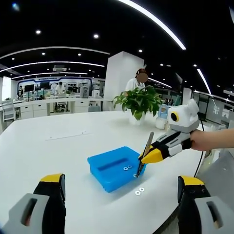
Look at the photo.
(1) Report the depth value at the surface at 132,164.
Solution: 351 millimeters
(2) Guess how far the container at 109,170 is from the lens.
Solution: 310 millimeters
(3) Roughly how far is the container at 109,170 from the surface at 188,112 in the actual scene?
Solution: 294 millimeters
